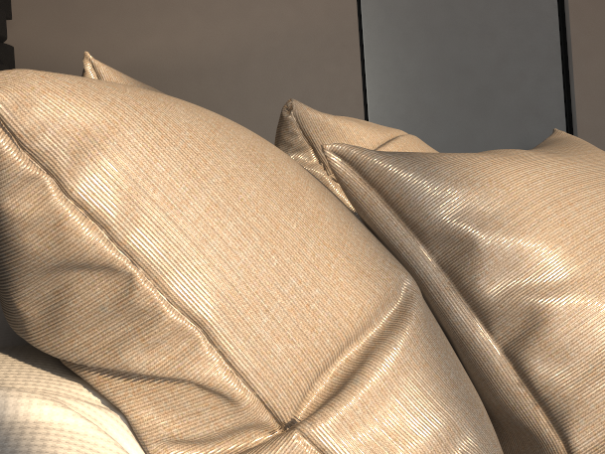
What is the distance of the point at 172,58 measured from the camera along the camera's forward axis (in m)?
3.61

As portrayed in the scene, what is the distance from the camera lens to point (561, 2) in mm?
3909

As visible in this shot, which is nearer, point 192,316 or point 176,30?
point 192,316

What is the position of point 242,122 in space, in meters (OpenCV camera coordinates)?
(-0.25, -0.44, 3.67)

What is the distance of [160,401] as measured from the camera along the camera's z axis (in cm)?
69

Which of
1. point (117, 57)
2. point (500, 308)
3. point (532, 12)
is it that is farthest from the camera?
point (532, 12)

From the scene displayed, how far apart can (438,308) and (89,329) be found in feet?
1.01

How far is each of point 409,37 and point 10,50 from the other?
165 cm

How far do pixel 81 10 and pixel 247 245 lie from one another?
10.2 feet

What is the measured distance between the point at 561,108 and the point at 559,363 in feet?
11.2

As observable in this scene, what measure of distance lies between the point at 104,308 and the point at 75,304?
0.07 ft

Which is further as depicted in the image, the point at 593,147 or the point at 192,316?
the point at 593,147

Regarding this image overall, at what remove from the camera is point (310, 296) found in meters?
0.71

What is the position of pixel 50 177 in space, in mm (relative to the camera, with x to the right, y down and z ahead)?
(-175, -35, 622)

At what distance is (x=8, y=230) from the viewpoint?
0.63 m

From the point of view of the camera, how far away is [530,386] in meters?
0.76

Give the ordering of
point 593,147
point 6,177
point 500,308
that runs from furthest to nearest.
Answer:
point 593,147 > point 500,308 > point 6,177

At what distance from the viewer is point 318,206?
0.76 meters

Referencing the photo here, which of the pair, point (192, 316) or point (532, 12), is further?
point (532, 12)

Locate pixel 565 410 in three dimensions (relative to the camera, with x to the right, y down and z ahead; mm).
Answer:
(224, 156, 744)

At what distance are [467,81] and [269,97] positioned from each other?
91 centimetres

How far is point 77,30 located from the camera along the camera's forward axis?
3.55 m

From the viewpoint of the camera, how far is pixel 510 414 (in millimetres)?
779
